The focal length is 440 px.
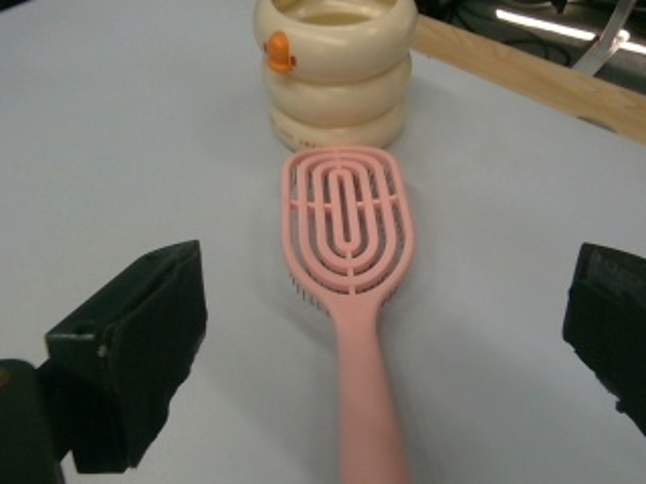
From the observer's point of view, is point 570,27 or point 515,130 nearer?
point 515,130

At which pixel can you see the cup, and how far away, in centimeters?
(336, 65), 25.2 centimeters

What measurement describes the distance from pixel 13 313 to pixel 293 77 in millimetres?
214

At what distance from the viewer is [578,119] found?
0.336m

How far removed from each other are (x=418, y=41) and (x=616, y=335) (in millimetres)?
431

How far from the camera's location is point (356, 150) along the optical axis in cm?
28.5

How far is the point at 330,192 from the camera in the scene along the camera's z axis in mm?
258

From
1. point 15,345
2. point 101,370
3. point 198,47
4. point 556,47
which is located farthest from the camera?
point 556,47

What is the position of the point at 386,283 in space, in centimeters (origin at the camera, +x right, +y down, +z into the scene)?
(3.3, 2.1, 22.7)

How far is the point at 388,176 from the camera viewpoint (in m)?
0.268

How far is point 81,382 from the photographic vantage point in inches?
2.51

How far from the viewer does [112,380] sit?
64 mm

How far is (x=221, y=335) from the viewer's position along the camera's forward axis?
0.244m

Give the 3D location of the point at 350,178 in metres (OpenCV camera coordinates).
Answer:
(0.017, -0.038, 0.264)

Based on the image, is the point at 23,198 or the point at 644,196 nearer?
the point at 644,196

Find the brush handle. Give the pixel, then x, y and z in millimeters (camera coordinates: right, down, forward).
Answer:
[364,384], at (19, 64, 197)

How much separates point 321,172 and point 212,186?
0.283 ft

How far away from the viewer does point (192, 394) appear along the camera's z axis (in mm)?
226

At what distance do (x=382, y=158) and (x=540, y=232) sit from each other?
111 mm
